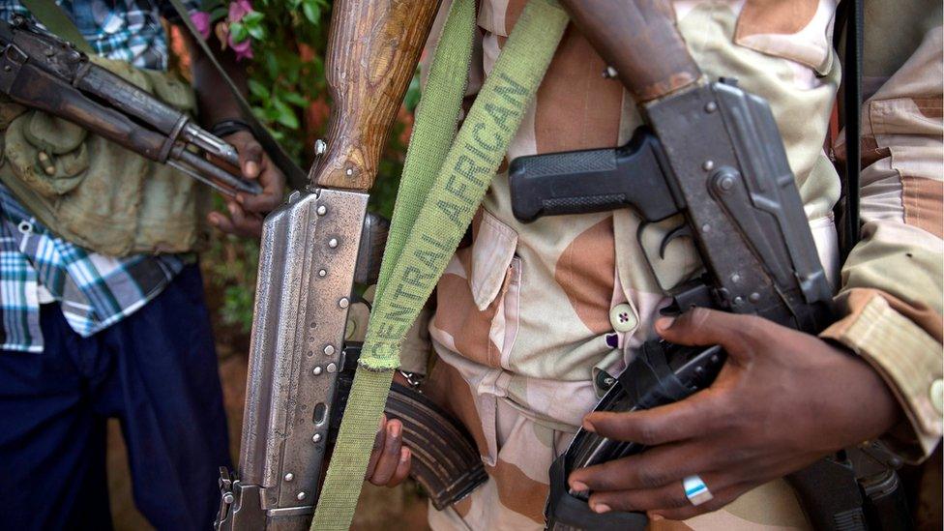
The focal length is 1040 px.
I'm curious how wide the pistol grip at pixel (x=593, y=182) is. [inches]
Roughly 1.5in.
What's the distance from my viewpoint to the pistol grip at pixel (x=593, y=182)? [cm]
Roughly 62.9cm.
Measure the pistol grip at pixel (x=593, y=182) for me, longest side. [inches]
Roughly 3.7in.
